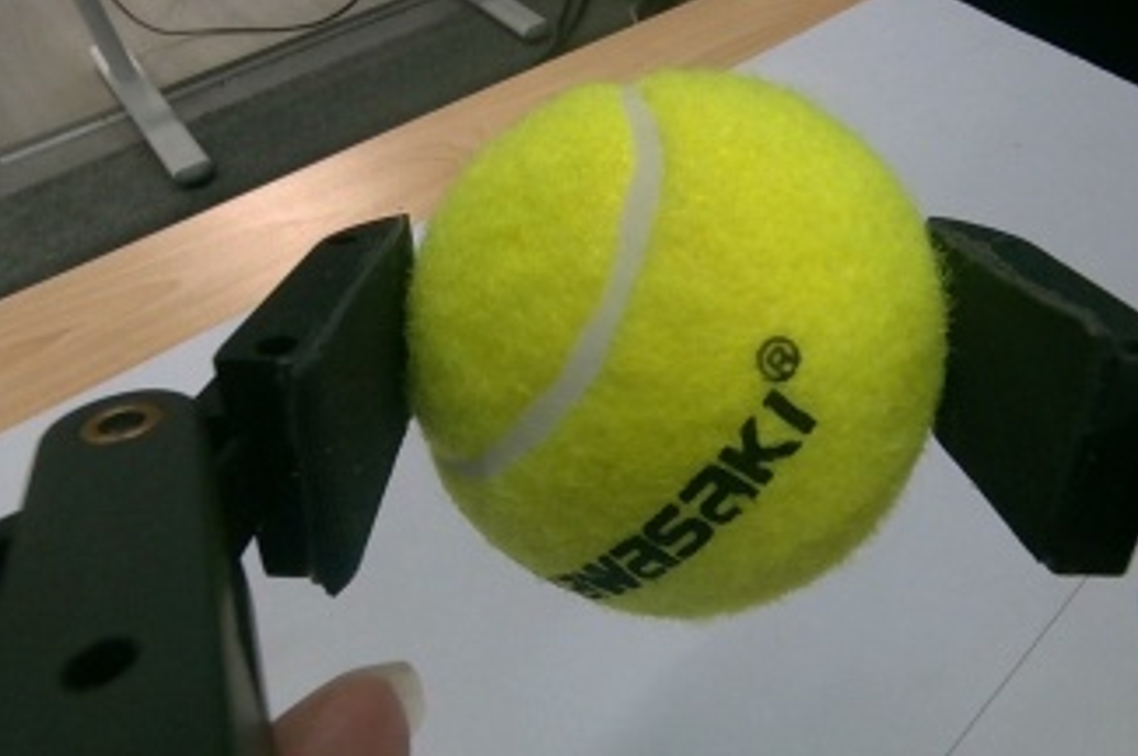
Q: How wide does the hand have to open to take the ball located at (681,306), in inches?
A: 2.6 inches
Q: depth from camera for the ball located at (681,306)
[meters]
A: 0.079 meters
